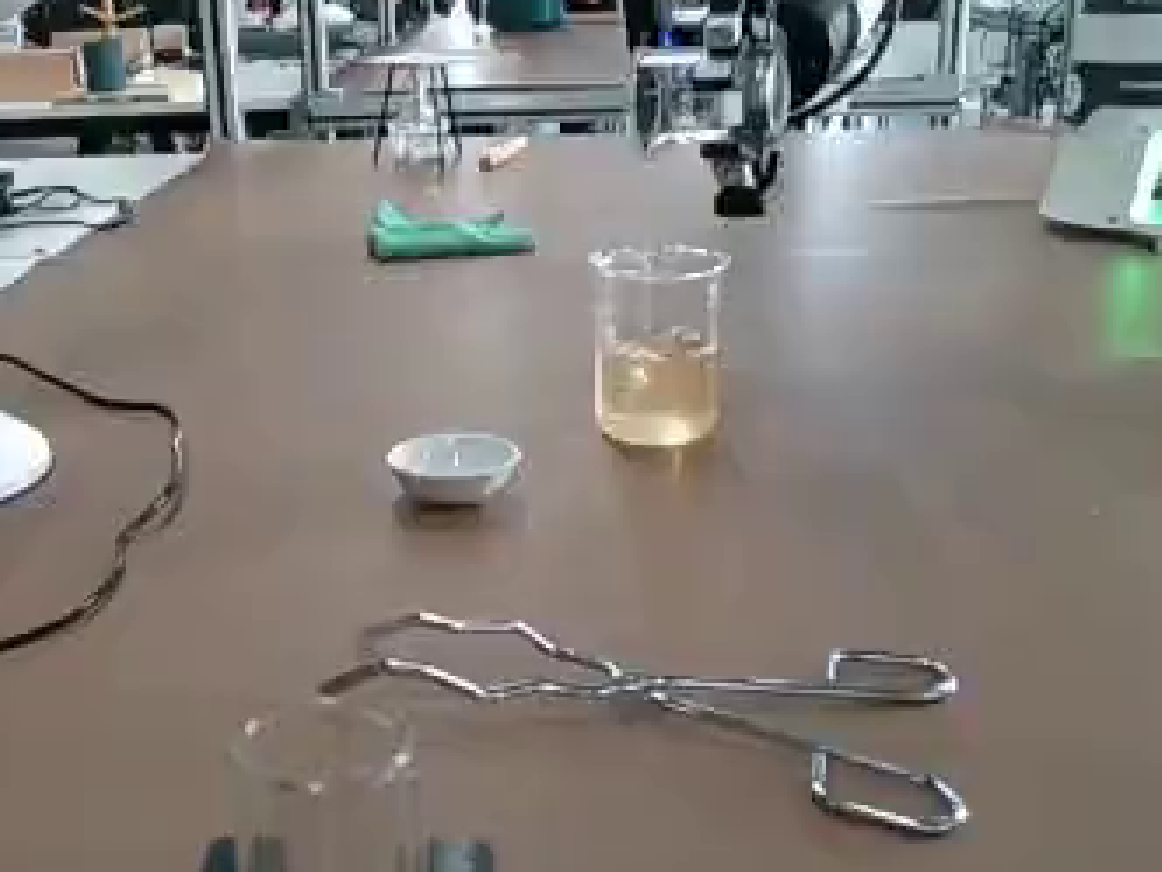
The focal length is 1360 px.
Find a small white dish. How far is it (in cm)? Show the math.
Pixel: (439, 467)
Edges: (390, 469), (519, 469)
Size in the image = 519 - 390 = 129 px
True size ≈ 6.4 cm
Depth = focal length × true size / size in the image = 1360 × 6.4 / 129 = 67.5 cm
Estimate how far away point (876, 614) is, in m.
0.560
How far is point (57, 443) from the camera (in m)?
0.797
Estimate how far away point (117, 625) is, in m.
0.581
